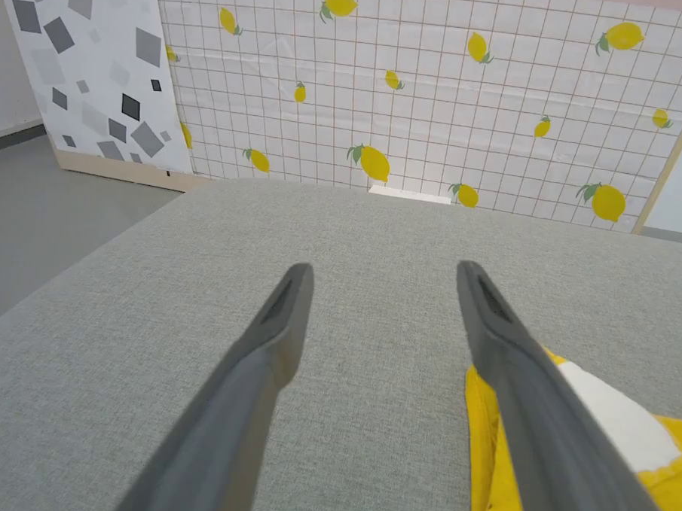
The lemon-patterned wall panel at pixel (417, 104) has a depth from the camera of 33.6 inches.
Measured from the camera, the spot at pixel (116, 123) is 44.5 inches away.
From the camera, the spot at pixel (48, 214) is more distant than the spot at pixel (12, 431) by 36.4 inches.
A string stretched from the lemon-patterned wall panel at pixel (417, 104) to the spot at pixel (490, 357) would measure 34.6 inches.
